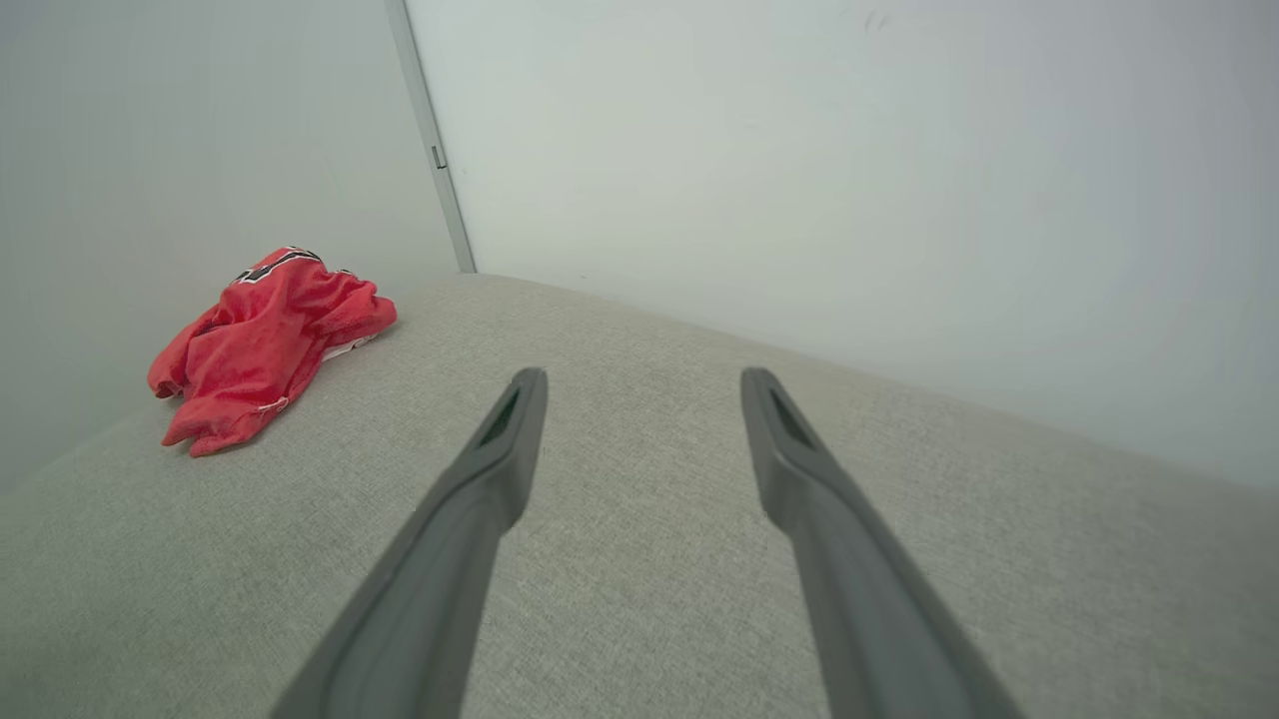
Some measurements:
Input: Roughly how long would you say the garment @ (266, 346) is? In centimetres, please. Round it. Don't use digits.
Output: eighteen centimetres
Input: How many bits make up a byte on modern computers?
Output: Eight bits
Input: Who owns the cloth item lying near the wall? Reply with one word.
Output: Unknown
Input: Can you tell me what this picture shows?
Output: A crumpled red piece of fabric with black and white markings lies on a grey textured surface bordered by pale walls, with two grey gripper fingers in the foreground.
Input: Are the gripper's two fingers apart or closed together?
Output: Apart, with a gap between them
